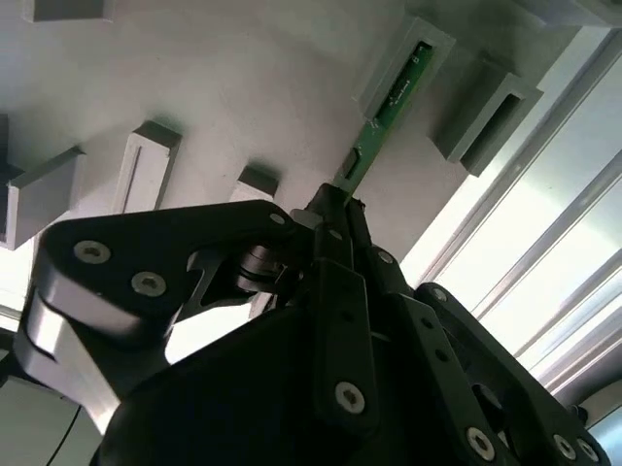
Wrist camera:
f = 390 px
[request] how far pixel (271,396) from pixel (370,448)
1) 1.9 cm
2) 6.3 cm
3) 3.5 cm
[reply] 1
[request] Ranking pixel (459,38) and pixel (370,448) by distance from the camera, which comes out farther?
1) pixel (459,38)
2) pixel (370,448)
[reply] 1
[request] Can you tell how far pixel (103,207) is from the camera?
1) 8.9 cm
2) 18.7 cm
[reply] 2
